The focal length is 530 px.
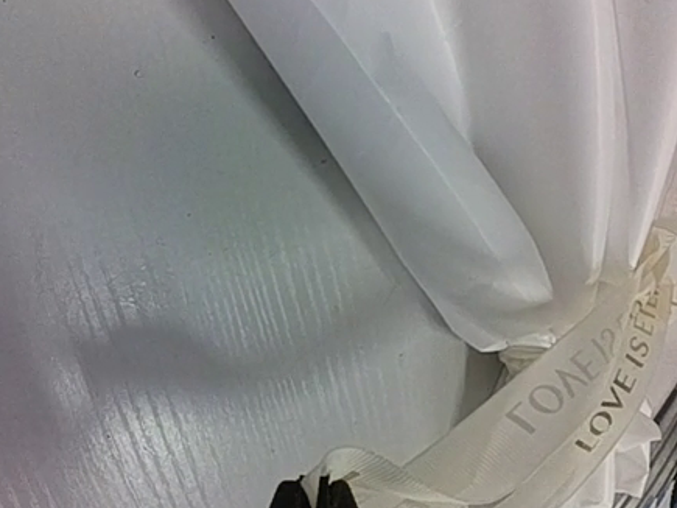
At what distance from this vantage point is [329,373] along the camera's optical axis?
0.166m

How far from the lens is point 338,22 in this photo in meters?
0.105

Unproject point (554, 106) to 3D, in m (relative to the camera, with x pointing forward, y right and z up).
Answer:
(0.136, 0.061, 0.040)

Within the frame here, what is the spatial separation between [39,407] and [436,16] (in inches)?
5.74

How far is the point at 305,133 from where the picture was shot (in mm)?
155

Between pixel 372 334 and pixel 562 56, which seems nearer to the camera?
pixel 562 56

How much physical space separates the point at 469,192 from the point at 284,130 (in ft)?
0.184

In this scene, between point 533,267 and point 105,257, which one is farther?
point 533,267

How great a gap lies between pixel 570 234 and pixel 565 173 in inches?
0.85

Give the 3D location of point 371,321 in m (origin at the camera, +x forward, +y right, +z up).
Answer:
(0.176, 0.011, -0.023)

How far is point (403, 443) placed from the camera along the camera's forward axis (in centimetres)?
19.0

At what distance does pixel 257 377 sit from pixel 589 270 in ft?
0.364

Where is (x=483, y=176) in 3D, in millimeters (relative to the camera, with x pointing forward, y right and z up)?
(141, 40, 21)

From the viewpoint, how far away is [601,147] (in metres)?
0.138

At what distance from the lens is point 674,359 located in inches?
16.09

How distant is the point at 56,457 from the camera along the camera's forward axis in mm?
115

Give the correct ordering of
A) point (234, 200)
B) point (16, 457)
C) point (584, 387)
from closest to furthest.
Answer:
point (16, 457), point (234, 200), point (584, 387)

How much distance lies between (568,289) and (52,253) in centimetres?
15.6

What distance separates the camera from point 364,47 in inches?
4.38

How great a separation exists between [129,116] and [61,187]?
0.082 ft

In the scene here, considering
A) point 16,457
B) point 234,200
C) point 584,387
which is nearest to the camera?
point 16,457

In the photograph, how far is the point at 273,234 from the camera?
15.0cm

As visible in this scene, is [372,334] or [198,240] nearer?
[198,240]
